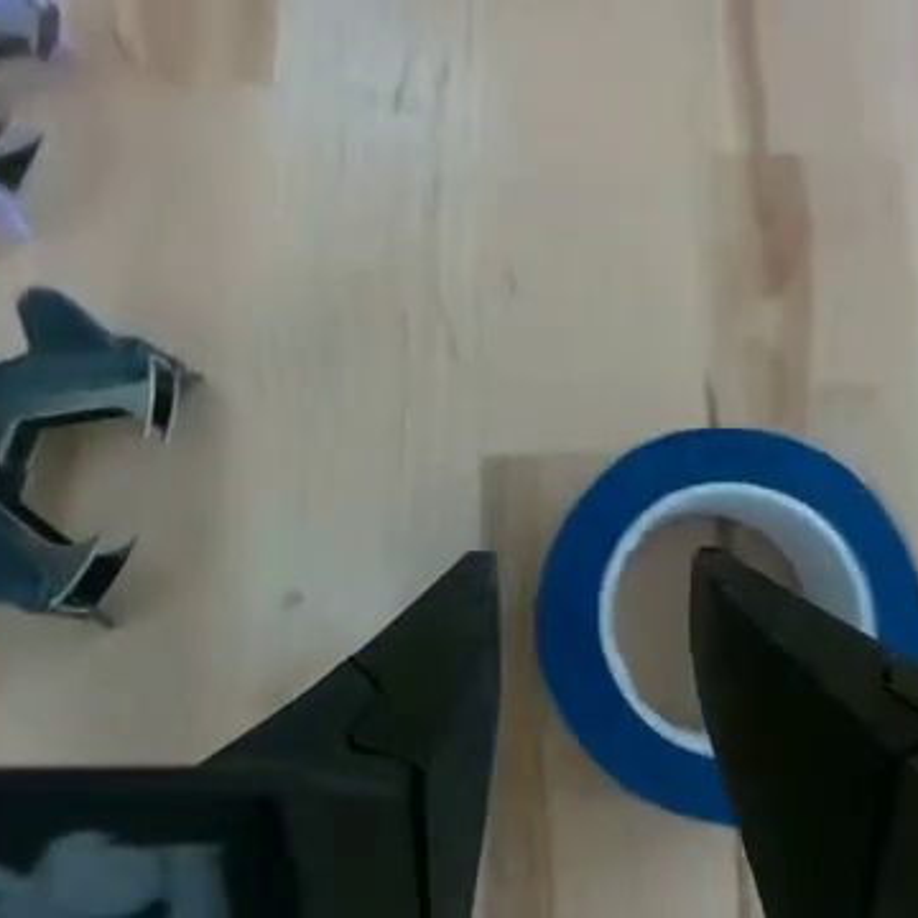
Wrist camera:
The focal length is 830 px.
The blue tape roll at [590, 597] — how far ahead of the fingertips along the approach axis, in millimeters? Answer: About 22 mm.
